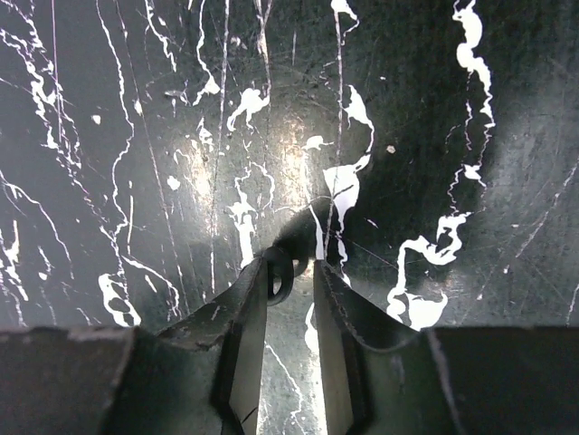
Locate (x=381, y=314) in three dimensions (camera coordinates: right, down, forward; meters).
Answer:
(0.022, 0.023, 0.089)

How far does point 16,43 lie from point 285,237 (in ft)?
0.521

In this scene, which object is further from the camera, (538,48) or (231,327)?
(538,48)

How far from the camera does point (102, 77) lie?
0.158 meters

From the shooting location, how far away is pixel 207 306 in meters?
0.095

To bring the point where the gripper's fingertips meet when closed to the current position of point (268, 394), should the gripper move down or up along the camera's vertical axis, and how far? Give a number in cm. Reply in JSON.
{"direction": "down", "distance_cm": 7.7}

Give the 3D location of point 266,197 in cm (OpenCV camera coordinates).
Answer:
(-1.1, -1.0, 15.1)

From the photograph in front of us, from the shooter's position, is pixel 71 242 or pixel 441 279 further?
pixel 71 242

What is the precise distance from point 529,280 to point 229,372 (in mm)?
115

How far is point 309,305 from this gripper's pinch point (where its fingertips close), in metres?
0.026

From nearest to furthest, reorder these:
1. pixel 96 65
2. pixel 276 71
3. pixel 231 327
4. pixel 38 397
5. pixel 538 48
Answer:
pixel 38 397 < pixel 231 327 < pixel 538 48 < pixel 276 71 < pixel 96 65

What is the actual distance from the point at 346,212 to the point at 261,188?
0.123ft

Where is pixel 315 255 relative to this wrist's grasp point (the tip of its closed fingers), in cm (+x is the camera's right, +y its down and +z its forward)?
(1.1, -0.5, 0.4)

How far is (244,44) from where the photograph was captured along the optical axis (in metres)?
0.131

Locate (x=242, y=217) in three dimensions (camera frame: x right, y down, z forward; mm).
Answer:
(-23, -2, 159)

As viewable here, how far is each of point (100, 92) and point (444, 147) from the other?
5.90 inches

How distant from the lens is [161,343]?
0.040 m

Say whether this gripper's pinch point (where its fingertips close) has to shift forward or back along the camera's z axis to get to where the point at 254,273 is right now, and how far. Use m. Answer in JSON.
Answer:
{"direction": "back", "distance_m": 0.024}

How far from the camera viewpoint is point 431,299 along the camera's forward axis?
0.467 feet

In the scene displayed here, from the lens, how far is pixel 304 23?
122 mm

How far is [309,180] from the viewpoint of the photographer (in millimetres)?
142

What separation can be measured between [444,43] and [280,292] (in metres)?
0.112

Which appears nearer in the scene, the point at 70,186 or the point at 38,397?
the point at 38,397

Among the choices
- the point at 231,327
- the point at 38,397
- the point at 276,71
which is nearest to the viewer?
the point at 38,397

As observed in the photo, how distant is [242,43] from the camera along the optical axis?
0.431 feet

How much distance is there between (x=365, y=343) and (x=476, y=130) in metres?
0.086

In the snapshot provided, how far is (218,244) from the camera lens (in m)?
0.169
